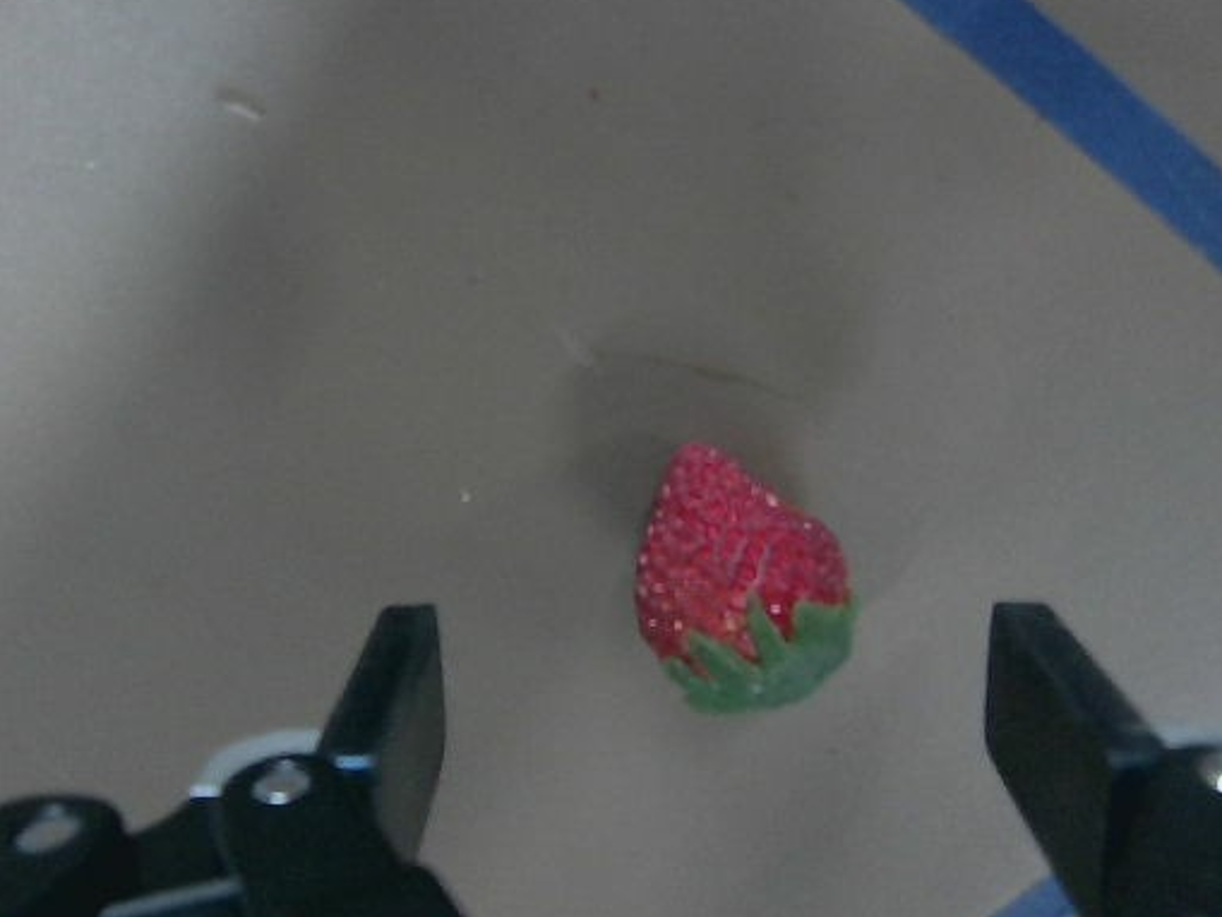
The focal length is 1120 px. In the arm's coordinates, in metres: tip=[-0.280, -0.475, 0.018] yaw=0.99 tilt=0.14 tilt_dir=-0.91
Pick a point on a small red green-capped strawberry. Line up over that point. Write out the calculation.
Small red green-capped strawberry: at (738, 582)
Where the gripper would land: (712, 652)
Gap right in the image: about 0.004 m
Gap up in the image: about 0.010 m
Image right, in the arm's axes = (cos(yaw), sin(yaw)) = (cos(0.99), sin(0.99)) = (0.549, 0.836)
Image up, in the arm's axes = (-sin(yaw), cos(yaw)) = (-0.836, 0.549)
Move = gap right * image right + gap up * image up = 0.004 * (0.549, 0.836) + 0.010 * (-0.836, 0.549) = (-0.006, 0.009) m
New position = tip + move = (-0.280, -0.475) + (-0.006, 0.009) = (-0.286, -0.466) m
Length of the move = sqrt((-0.006)^2 + 0.009^2) = 0.011 m
Lined up already (within 0.02 m)? 0.011 < 0.02, so yes
